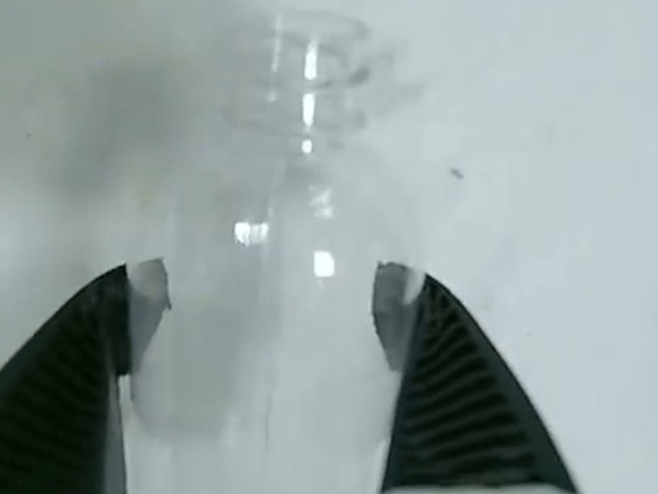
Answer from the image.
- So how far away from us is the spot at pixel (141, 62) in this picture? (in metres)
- Somewhere near 0.13 metres.
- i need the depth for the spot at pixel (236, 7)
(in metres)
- The depth is 0.13 metres.
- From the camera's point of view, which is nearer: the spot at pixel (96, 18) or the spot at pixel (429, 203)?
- It's the spot at pixel (96, 18).
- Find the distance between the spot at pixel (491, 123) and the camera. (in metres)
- Roughly 0.15 metres.
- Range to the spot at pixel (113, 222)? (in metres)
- 0.14 metres from the camera.
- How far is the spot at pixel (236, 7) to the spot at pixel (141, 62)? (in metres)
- roughly 0.02 metres
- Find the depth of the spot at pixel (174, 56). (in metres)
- It's about 0.13 metres away.
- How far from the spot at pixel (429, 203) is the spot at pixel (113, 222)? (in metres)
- About 0.07 metres apart.
